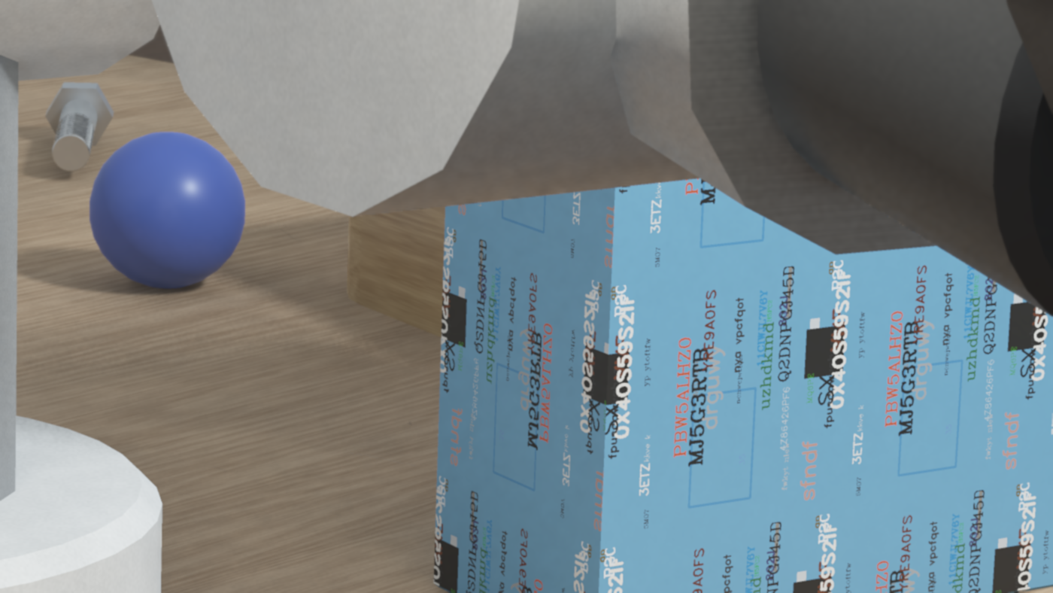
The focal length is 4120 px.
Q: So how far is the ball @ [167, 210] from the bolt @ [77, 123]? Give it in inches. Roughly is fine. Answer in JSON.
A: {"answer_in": 7}
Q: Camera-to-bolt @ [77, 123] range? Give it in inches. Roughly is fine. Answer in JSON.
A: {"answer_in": 50}
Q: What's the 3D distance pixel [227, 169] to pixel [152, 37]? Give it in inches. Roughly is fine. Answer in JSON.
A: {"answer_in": 13}
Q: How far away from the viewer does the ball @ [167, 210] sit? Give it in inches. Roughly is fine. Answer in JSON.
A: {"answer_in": 44}
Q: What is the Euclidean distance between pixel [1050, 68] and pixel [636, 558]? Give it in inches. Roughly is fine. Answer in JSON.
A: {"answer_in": 15}
